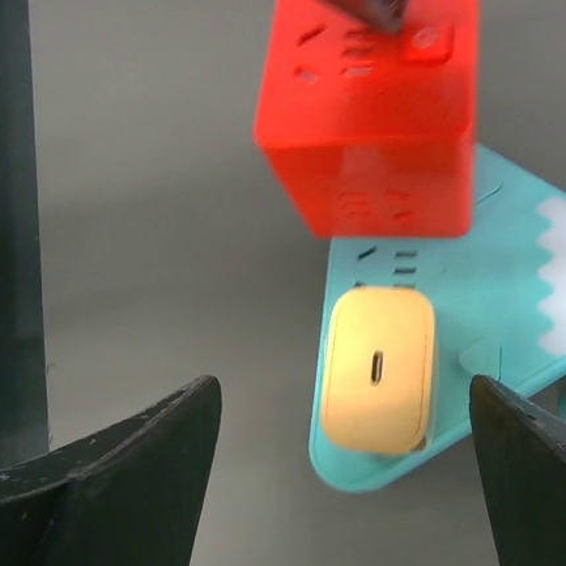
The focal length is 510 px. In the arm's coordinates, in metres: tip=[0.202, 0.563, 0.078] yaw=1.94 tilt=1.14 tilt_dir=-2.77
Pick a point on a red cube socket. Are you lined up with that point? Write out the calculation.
Red cube socket: pixel (366, 118)
Going straight down, the gripper lands at: (343, 387)
Gap right in the image ≈ 0.006 m
Gap up in the image ≈ 0.062 m
Image right, in the arm's axes = (cos(yaw), sin(yaw)) = (cos(1.94), sin(1.94)) = (-0.361, 0.933)
Image up, in the arm's axes = (-sin(yaw), cos(yaw)) = (-0.933, -0.361)
Move = gap right × image right + gap up × image up = 0.006 × (-0.361, 0.933) + 0.062 × (-0.933, -0.361) = (-0.060, -0.017) m
Goal = tip + move = (0.202, 0.563) + (-0.060, -0.017) = (0.142, 0.546) m
Distance to move = √((-0.060)² + (-0.017)²) = 0.062 m
Lined up (within 0.02 m)? 0.062 ≥ 0.02, so no
